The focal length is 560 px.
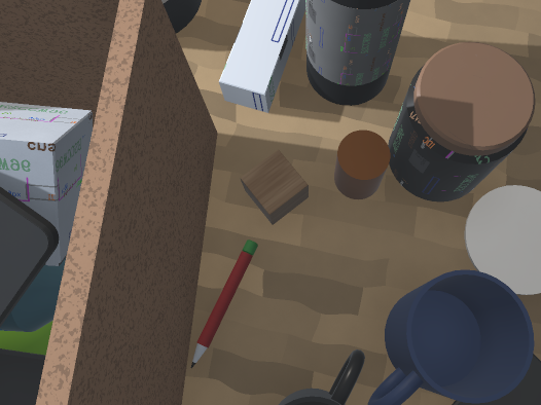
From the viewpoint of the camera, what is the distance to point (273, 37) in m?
0.472

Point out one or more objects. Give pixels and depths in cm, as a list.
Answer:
- cube [275, 186]: 43.9 cm
- mug [456, 341]: 43.4 cm
- cylinder [361, 163]: 41.8 cm
- pen [224, 299]: 44.9 cm

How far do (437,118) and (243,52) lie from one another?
192mm

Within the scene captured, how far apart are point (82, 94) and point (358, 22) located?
202 mm

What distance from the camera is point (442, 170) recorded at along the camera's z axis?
386 mm

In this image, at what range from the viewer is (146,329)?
332mm

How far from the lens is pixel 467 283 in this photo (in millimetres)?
379

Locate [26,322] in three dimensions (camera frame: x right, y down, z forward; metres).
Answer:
(-0.140, 0.069, 0.344)

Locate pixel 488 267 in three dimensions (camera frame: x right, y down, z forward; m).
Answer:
(0.178, 0.053, 0.446)

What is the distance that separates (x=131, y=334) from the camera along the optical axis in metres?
0.305

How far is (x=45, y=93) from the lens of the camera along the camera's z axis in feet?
1.363

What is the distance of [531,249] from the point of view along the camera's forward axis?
0.447 metres

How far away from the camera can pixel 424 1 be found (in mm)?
515
